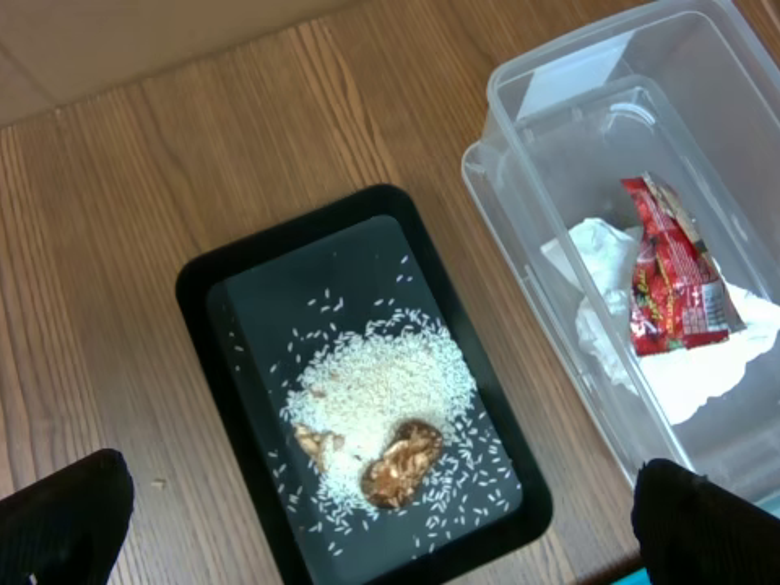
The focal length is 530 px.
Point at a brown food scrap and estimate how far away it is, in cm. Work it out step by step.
Pixel: (395, 473)
Endpoints: (376, 504), (429, 424)
Span in pixels = √((429 − 376)² + (504 − 424)²) = 96 px
Physical span ≈ 6.9 cm
Distance from the camera = focal length × physical span ÷ span in pixels = 530 × 6.9 ÷ 96 = 38.1 cm
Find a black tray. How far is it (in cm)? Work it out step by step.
Pixel: (345, 249)
Endpoints: (236, 453), (483, 353)
Span in pixels = √((483 − 236)² + (453 − 353)²) = 266 px
Physical span ≈ 20.0 cm
Distance from the camera = focal length × physical span ÷ span in pixels = 530 × 20.0 ÷ 266 = 39.8 cm
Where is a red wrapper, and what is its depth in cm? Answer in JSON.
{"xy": [684, 316], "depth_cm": 35.9}
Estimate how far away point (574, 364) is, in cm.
40.8
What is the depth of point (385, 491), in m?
0.380
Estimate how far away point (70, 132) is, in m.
0.442
